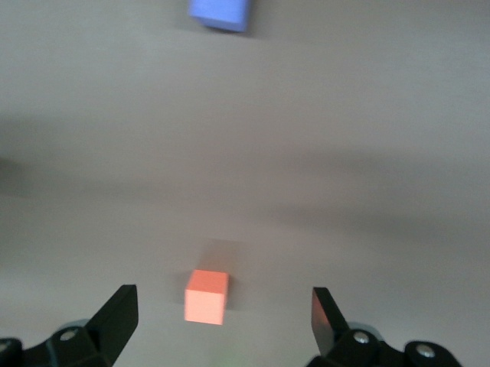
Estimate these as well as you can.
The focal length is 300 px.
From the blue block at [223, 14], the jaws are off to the right as seen in the photo.
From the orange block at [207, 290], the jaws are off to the right as seen in the photo.
